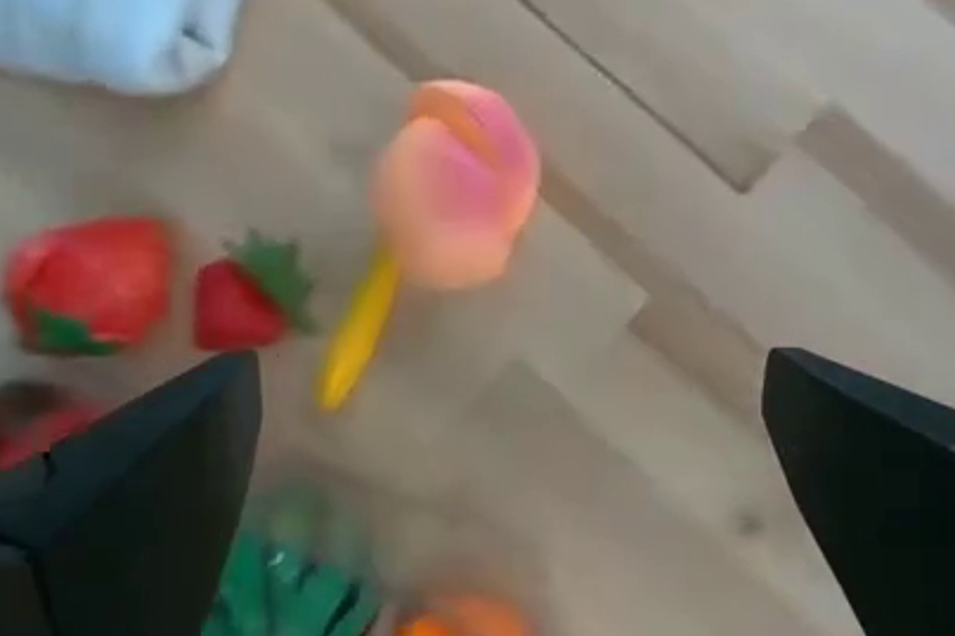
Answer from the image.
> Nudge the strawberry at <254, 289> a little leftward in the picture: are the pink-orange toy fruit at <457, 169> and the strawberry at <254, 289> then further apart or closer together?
further apart
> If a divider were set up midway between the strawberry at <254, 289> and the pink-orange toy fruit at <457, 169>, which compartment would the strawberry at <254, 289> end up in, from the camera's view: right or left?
left
